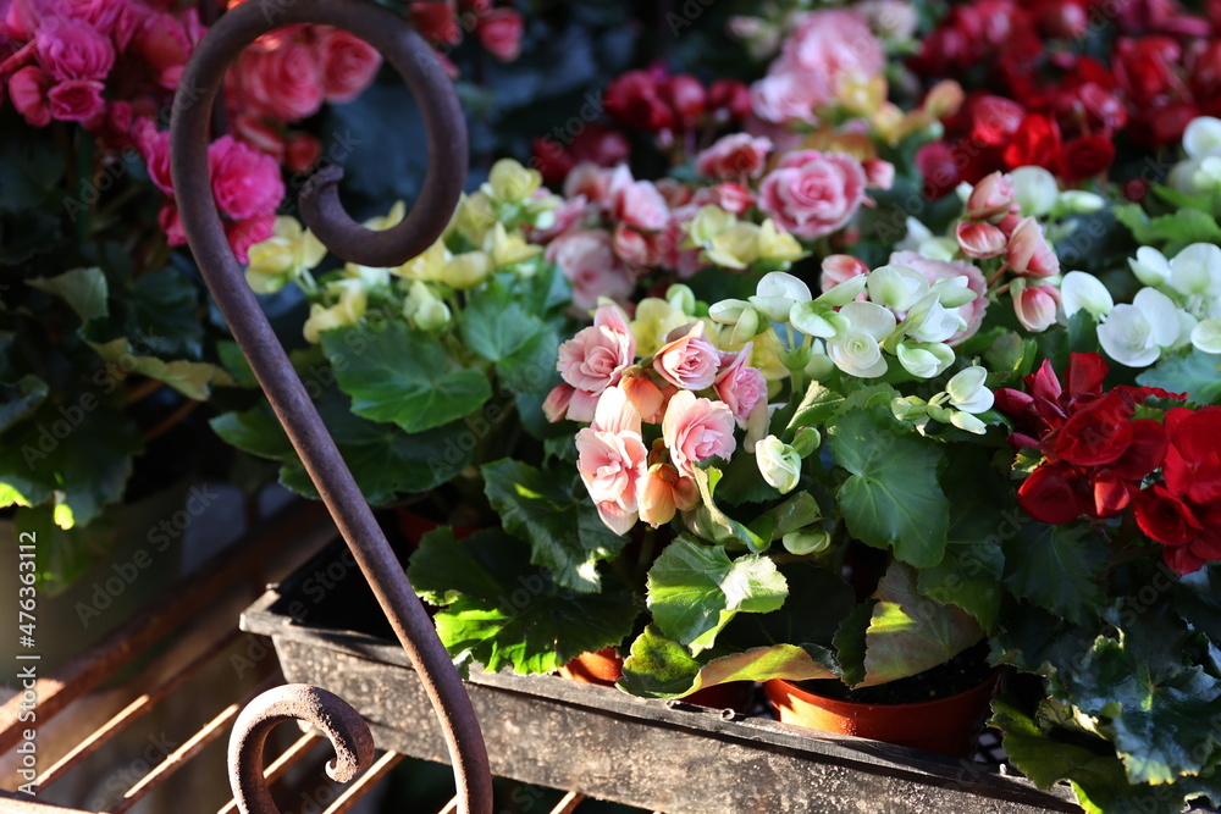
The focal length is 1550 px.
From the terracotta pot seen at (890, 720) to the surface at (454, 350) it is 362 mm.
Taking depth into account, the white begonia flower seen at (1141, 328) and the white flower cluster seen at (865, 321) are 182 mm apart.
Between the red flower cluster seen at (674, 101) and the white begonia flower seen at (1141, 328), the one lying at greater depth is the red flower cluster.
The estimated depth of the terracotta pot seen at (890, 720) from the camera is 821 mm.
